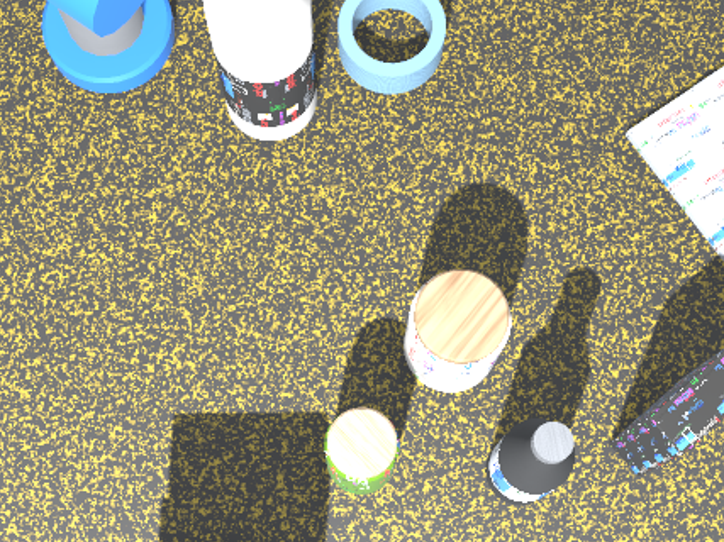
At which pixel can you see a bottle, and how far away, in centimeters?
(263, 39), 115.5 centimeters

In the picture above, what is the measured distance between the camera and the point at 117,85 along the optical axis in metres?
1.376

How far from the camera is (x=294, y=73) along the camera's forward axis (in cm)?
124.2

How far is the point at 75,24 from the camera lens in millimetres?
1305

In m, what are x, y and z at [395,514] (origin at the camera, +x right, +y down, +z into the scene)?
(0.030, 0.218, 1.307)

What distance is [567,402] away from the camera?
133.2cm

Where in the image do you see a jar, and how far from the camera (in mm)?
[456,329], 1194 mm

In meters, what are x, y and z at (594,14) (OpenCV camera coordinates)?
(0.226, -0.250, 1.421)

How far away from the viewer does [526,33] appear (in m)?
1.416

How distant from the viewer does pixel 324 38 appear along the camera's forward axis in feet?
4.635

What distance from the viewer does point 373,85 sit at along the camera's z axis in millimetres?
1385

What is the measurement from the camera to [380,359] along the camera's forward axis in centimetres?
134.0
